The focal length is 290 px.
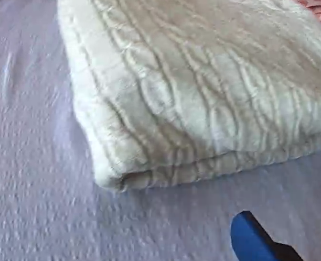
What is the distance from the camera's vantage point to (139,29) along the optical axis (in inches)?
5.97

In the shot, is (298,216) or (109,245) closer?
(109,245)

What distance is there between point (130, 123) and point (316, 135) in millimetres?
132

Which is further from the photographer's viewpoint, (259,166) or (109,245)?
(259,166)

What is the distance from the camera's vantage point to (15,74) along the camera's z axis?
188 mm

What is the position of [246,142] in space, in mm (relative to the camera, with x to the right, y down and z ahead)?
(46, 6, 151)

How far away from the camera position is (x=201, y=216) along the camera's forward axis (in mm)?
157

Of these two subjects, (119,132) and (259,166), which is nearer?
(119,132)

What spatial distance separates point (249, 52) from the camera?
0.537ft

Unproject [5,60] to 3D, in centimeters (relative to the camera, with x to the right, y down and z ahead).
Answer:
(-11.6, -5.4, 19.5)

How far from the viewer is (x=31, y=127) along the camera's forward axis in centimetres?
16.4

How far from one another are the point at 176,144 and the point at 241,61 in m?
0.059

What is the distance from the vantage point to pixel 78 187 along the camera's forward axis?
14.8 cm

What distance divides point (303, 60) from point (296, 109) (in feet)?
0.188

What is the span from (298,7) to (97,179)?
0.249 meters

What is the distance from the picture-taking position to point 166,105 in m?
0.136

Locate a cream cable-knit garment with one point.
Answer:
(204, 76)

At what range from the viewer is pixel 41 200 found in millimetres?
138
